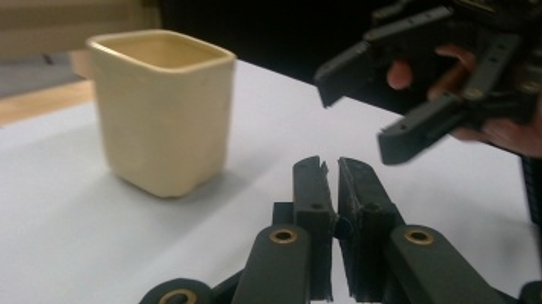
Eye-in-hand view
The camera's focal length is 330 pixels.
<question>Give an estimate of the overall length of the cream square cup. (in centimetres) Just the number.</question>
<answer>14</answer>
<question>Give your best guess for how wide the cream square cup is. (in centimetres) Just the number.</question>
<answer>10</answer>
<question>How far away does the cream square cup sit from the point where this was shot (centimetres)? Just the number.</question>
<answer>21</answer>
